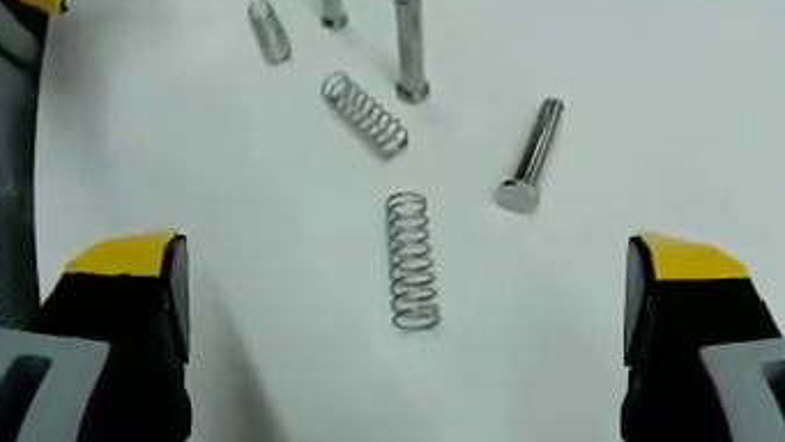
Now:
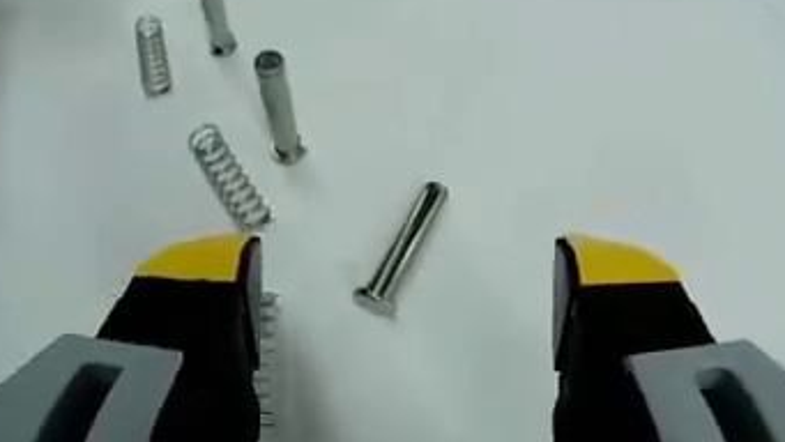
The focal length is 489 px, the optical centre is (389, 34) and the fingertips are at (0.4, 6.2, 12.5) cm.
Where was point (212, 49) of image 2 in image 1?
[325, 23]
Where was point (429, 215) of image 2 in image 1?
[552, 120]
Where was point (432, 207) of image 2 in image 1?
[553, 115]
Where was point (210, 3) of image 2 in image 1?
out of view
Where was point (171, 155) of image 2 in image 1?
[294, 111]
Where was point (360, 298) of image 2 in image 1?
[505, 191]
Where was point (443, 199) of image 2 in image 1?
[559, 109]
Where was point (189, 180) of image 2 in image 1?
[323, 122]
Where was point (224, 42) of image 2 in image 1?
[336, 16]
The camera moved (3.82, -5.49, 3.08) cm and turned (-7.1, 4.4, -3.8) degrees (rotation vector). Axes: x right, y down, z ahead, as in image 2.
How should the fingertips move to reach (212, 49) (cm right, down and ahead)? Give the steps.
Match in image 1: (325, 23)
Lens distortion: small
With the camera's turn undone = (325, 23) rotated by (7.1, -4.4, 3.8) degrees = (288, -44)
Disparity in y = -44 - 49 = -93 px
Pixels from centre = -44 - 34 = -78 px
Depth = (focal length · move down - pixels from centre · move ahead) / disparity = (489 · (-5.49) - (-78) · 3.08) / (-93) = (-2684.61 - (-240.24)) / (-93) = -2444.37 / (-93) = 26.3 cm
Right of the camera ≈ -9.9 cm
Down from the camera ≈ 0.9 cm
From the fingertips = (right, down, depth) - fingertips = (-9.9, 0.9, 26.3) - (0.4, 6.2, 12.5) = (-10.3, -5.3, 13.8) cm
Would the fingertips close on that exact spot? no
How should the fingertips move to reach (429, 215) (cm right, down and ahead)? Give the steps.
Match in image 1: (552, 120)
Lens distortion: small
With the camera's turn undone = (552, 120) rotated by (7.1, -4.4, 3.8) degrees = (505, 66)
Disparity in y = 66 - 215 = -149 px
Pixels from centre = 66 - 34 = 32 px
Depth = (focal length · move down - pixels from centre · move ahead) / disparity = (489 · (-5.49) - 32 · 3.08) / (-149) = (-2684.61 - 98.56) / (-149) = -2783.17 / (-149) = 18.7 cm
Right of the camera ≈ 1.6 cm
Down from the camera ≈ 7.3 cm
From the fingertips = (right, down, depth) - fingertips = (1.6, 7.3, 18.7) - (0.4, 6.2, 12.5) = (1.2, 1.1, 6.2) cm
Would the fingertips close on that exact spot? no
